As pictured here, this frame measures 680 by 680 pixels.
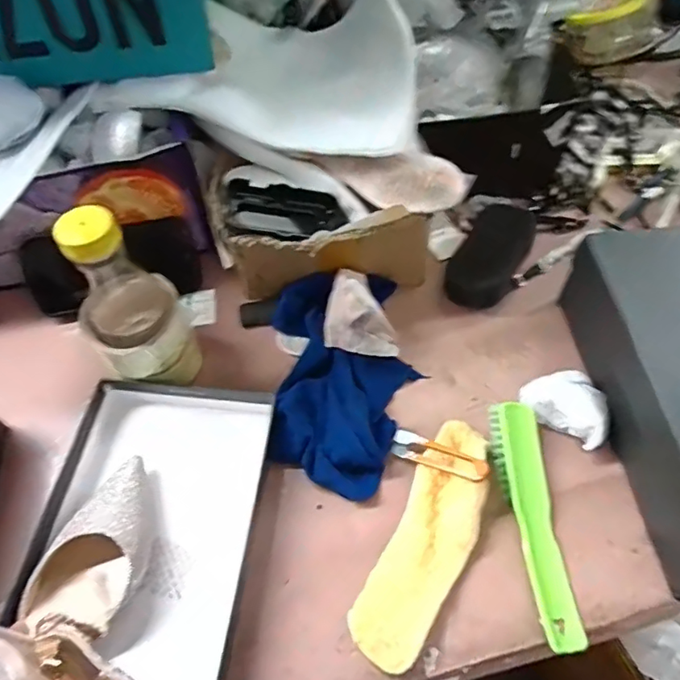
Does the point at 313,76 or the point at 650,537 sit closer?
the point at 650,537

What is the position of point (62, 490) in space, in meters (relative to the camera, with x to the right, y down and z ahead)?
(-0.230, 0.124, 0.455)

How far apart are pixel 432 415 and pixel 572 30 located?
1.993 feet

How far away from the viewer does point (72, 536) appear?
41.4 centimetres

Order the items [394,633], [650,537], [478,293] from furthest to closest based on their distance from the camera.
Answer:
[478,293], [650,537], [394,633]

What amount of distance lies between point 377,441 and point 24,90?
1.464 feet

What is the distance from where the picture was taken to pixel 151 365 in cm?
47.9

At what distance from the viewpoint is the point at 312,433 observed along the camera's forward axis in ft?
1.563

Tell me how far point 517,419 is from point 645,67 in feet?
2.108

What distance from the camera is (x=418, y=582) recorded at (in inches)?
16.56

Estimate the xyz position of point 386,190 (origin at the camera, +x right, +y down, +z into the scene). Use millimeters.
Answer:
(43, -138, 508)

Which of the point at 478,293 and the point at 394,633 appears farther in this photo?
the point at 478,293

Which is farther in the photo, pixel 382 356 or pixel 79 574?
pixel 382 356

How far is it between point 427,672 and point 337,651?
2.66 inches

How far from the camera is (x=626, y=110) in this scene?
2.327 feet

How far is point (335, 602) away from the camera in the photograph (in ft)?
1.405

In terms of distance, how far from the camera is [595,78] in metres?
0.747

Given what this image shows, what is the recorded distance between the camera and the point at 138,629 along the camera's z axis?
41.8cm

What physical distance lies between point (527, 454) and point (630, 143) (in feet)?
1.437

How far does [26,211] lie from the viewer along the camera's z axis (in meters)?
0.495

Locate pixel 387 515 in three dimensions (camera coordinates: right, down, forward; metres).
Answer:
(0.040, 0.147, 0.461)

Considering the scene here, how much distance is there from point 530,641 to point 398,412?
0.205 meters

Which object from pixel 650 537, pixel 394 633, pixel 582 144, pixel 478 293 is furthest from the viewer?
pixel 582 144
